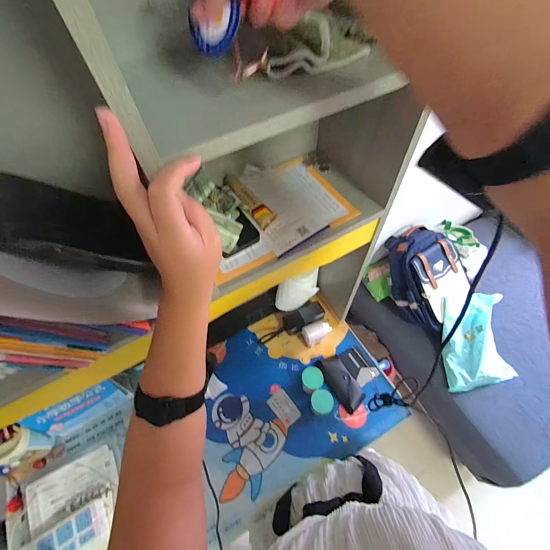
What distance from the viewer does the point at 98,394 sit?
72.4cm

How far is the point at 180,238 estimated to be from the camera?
0.760 ft

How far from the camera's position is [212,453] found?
0.711 meters

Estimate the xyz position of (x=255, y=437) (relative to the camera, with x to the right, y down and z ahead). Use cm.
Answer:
(-5.2, 43.5, 73.9)

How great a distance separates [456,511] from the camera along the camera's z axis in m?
1.202

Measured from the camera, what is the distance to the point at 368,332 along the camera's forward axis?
4.501ft

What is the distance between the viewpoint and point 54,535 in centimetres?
61.6

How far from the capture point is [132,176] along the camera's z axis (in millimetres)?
198

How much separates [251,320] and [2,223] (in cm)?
67.0

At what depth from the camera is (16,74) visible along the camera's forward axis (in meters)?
0.283

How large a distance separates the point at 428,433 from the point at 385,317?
586 millimetres

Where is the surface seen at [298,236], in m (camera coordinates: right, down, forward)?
(0.037, -0.060, 0.428)

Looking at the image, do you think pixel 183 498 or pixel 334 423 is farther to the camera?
pixel 334 423

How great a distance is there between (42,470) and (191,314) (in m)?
0.813

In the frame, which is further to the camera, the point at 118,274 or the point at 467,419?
the point at 467,419

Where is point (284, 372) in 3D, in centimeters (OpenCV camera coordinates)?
(2.9, 29.0, 82.6)

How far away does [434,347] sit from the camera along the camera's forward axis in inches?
43.78

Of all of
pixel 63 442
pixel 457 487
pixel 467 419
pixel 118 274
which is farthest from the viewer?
pixel 457 487

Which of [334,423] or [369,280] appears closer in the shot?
[334,423]

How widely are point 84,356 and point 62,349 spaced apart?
3.1 centimetres

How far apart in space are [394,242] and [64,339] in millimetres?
1141

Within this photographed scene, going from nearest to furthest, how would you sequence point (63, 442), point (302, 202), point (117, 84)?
point (117, 84), point (302, 202), point (63, 442)

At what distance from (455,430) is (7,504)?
1454mm
